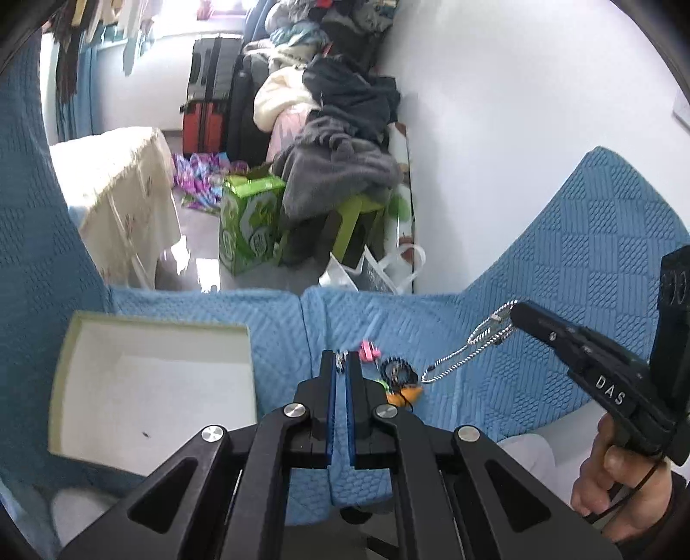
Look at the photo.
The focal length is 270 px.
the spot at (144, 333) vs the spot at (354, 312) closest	The spot at (144, 333).
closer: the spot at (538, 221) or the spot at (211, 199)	The spot at (538, 221).
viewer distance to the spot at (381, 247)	93 cm.
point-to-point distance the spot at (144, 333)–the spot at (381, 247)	80 cm.
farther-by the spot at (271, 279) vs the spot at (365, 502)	73 cm.
